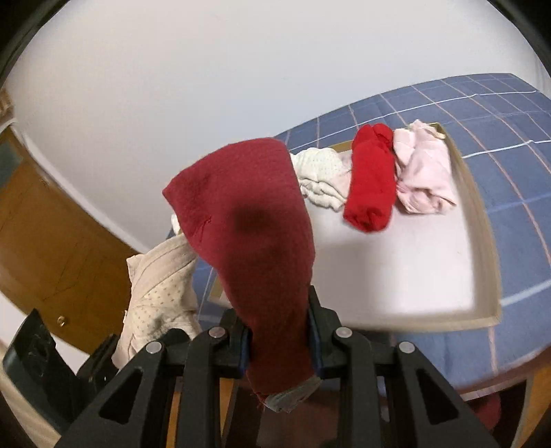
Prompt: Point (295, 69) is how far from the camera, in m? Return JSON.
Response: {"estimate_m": 0.395}

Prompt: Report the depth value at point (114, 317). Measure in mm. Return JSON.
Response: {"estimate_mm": 1064}

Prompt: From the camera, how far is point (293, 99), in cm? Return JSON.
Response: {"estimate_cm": 46.4}

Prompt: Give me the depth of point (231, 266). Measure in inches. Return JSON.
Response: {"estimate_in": 3.2}

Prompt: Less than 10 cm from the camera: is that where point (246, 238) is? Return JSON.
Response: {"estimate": true}

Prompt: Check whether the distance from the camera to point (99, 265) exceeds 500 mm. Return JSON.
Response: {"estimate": true}

